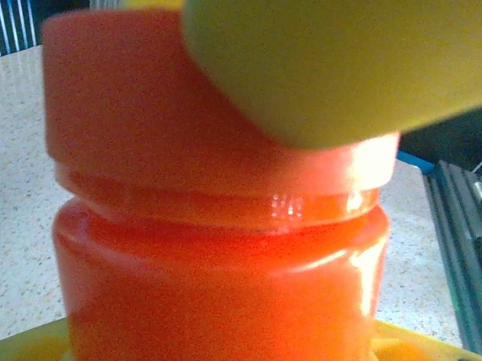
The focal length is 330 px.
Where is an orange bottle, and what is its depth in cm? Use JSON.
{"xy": [219, 250], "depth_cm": 4.6}
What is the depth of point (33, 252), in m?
0.28
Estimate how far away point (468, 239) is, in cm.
45.8
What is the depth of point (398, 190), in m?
0.51
